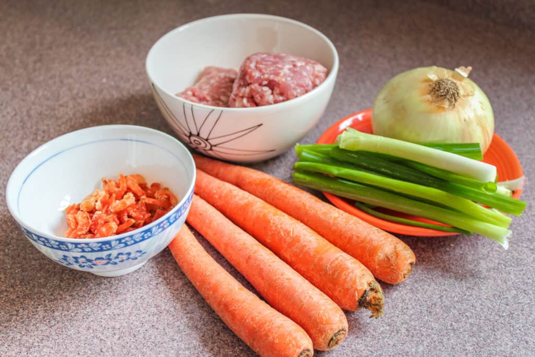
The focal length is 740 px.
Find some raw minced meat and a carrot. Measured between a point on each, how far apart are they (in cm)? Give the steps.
Raw minced meat: pixel (274, 79), depth ~ 51.0 cm
Carrot: pixel (322, 219), depth ~ 48.3 cm
Gap in the image plane ~ 10.0 cm
Depth gap = 51.0 - 48.3 = 2.7 cm
Total distance = sqrt(gap in the image plane**2 + depth gap**2) = sqrt(10.0**2 + 2.7**2) = 10.4 cm
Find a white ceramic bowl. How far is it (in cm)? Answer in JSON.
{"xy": [83, 176], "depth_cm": 49.0}
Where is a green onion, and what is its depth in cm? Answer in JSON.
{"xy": [401, 205], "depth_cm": 48.0}
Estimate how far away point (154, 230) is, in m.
0.425
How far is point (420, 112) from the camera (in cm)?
49.1
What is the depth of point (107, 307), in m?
0.447
